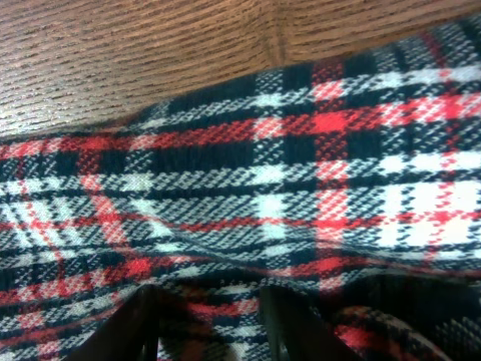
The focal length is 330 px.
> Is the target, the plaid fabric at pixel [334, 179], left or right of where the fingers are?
Right
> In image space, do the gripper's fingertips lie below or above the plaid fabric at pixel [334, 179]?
Below
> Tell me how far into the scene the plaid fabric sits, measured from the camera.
2.6 in
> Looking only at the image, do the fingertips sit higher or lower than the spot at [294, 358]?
Higher
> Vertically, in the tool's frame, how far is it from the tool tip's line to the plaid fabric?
Up: 1.7 in
